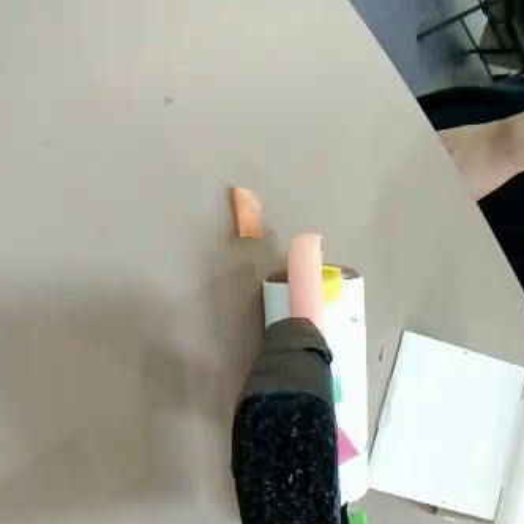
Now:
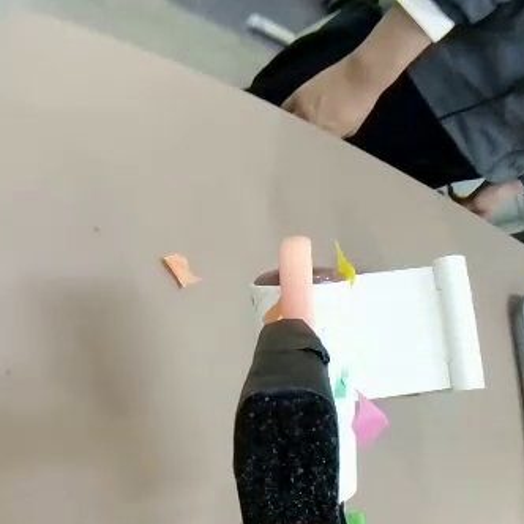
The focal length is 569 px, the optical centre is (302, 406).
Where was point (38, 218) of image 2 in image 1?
[96, 38]
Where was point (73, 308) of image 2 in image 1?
[78, 170]
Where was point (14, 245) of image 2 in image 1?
[47, 49]
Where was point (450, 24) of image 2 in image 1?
out of view
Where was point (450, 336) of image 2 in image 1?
[518, 456]
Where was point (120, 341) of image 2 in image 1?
[120, 252]
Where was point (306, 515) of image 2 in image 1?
on the gripper
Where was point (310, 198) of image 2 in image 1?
[418, 227]
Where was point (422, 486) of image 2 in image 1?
out of view
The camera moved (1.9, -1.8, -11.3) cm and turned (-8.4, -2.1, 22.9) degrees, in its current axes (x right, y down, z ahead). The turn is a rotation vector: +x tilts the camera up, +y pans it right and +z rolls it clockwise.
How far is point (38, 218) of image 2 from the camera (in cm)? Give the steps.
Same point in image 1: (96, 38)
Lens distortion: too large to triangulate
Depth by eye ≈ 26.2 cm
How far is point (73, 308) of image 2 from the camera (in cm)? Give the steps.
Same point in image 1: (78, 170)
Lens distortion: too large to triangulate
Depth by eye ≈ 27.5 cm
